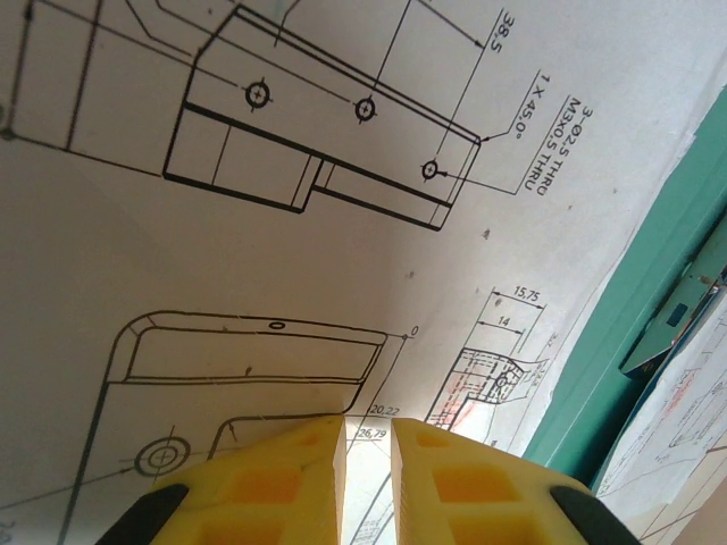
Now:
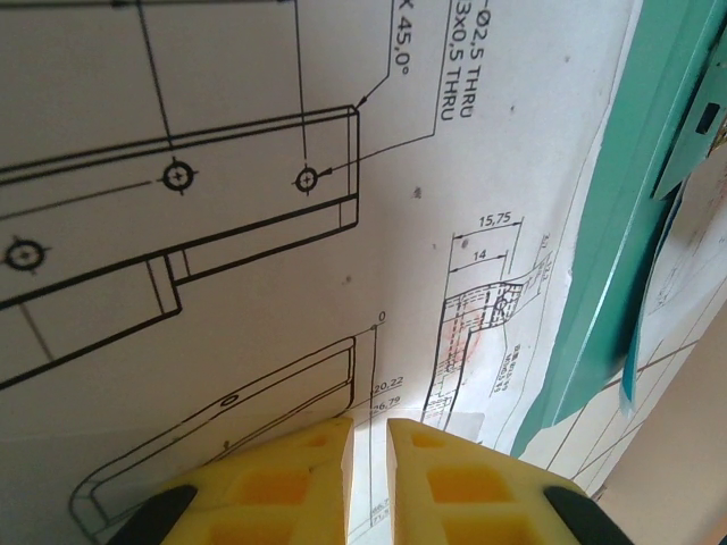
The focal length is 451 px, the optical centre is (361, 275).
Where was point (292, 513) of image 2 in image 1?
on the gripper
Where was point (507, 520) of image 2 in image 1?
on the gripper
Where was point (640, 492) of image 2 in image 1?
out of view
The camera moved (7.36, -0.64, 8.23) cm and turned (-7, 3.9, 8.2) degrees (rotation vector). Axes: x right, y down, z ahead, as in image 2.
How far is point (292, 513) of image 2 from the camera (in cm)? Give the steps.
Match in image 1: it moves with the camera, so can't triangulate
Depth by eye ≈ 5.8 cm
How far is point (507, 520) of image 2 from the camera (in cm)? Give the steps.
Match in image 1: it moves with the camera, so can't triangulate
Depth by eye ≈ 5.8 cm
